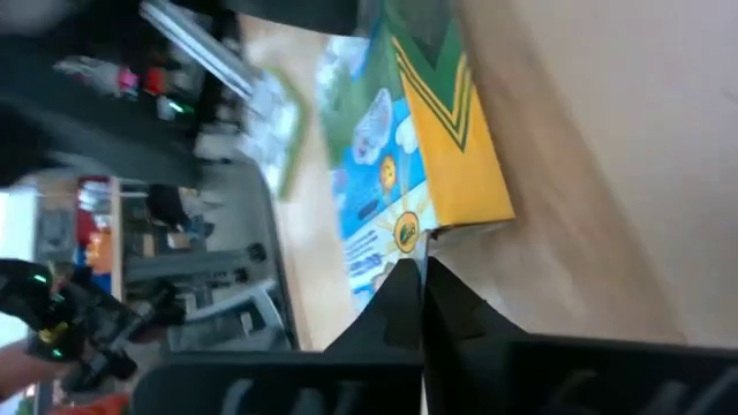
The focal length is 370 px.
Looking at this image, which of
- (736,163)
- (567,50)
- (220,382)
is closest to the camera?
(220,382)

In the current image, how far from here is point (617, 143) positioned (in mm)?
82

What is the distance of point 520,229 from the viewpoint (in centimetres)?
10.1

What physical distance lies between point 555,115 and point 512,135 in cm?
1.2

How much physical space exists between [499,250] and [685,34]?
62 mm

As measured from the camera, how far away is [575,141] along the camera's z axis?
8.9cm

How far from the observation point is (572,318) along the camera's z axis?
91mm

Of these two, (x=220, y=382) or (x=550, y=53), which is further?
(x=550, y=53)

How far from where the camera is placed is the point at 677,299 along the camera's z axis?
0.075 metres

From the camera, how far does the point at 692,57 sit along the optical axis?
0.236 ft

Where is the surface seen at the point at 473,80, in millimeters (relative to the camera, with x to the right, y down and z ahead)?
(31, -38, 111)

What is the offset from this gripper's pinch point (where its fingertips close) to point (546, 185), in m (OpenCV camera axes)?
(0.035, -0.025, -0.014)

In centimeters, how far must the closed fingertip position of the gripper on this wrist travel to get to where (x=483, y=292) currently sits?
2.4

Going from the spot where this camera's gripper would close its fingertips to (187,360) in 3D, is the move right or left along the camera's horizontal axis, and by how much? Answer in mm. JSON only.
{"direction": "left", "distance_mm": 27}

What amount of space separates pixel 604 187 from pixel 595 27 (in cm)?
3.7

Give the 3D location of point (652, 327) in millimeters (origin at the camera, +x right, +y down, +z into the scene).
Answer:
(60, 25, 78)

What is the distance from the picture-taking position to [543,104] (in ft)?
0.311

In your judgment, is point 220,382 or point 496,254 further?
point 496,254

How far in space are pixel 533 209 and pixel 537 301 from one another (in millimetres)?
24

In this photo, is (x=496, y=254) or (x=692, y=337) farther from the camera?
(x=496, y=254)

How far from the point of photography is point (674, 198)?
0.245 ft

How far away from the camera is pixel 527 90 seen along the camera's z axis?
0.323 feet

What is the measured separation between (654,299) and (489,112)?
0.200 feet

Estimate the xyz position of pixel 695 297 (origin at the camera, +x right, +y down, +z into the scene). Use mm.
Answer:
(64, 17, 72)

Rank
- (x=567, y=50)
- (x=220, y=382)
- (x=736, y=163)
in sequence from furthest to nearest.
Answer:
(x=567, y=50) → (x=736, y=163) → (x=220, y=382)
